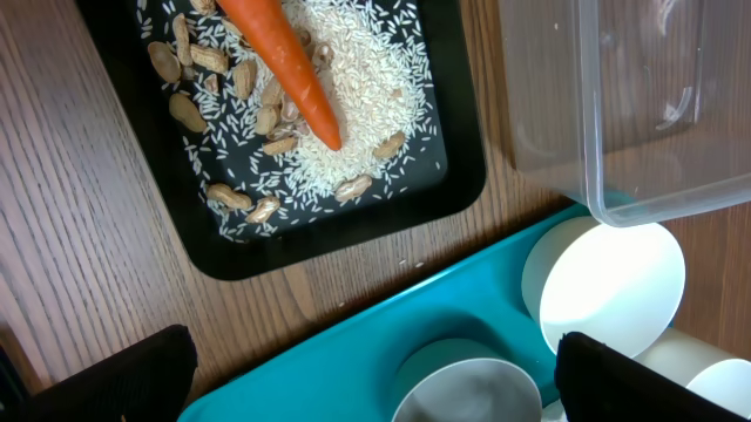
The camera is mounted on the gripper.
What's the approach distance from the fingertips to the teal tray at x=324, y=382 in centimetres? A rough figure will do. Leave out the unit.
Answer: 14
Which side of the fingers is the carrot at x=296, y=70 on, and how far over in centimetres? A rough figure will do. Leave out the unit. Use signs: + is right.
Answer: -4
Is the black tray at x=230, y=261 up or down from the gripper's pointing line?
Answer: down
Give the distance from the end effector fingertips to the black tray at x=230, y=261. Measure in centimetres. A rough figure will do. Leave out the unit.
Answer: 17
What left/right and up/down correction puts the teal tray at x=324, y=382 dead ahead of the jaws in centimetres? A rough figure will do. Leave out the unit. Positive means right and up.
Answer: [-4, -18]
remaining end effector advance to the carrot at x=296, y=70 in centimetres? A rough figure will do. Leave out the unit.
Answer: 15
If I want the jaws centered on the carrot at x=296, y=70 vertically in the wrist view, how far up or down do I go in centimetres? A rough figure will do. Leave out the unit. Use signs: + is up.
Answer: 5
